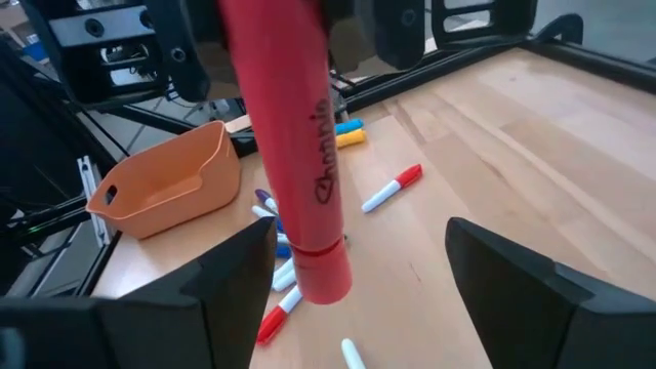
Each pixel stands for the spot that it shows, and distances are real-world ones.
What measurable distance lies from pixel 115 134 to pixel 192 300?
63.8cm

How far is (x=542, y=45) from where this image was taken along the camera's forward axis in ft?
1.632

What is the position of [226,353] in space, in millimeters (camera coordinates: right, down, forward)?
(-23, 39, 76)

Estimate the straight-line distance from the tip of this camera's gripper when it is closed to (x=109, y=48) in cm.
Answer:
12.2

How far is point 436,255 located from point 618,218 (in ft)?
0.478

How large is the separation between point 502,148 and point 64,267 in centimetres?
63.9

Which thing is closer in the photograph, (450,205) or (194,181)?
(450,205)

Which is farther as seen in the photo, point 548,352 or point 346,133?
point 346,133

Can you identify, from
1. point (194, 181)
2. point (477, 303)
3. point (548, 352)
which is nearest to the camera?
point (548, 352)

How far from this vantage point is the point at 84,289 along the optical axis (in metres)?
0.440

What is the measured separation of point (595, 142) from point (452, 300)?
231 millimetres

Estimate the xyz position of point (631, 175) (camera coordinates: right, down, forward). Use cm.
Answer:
(26.9, -0.6, 29.2)

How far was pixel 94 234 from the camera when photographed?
21.96 inches

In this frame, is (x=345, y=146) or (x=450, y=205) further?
(x=345, y=146)

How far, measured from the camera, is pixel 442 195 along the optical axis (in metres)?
0.353

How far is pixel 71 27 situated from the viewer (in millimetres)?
119

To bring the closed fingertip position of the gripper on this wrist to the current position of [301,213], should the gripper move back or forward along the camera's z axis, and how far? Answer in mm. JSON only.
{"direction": "back", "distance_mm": 27}

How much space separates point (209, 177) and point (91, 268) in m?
0.224

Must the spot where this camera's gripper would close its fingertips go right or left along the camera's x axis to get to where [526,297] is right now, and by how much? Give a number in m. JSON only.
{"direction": "right", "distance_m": 0.031}

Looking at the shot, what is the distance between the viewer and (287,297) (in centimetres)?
30.7

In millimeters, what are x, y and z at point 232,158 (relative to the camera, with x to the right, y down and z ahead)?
(-143, -37, 496)

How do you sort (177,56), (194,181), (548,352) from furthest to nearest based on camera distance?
(194,181)
(177,56)
(548,352)

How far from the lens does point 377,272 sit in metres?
0.307

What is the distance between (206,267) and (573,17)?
0.627 metres

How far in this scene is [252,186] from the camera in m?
0.502

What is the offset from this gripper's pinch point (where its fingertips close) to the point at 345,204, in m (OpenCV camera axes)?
(0.011, 0.007, 0.287)

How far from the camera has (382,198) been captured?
374mm
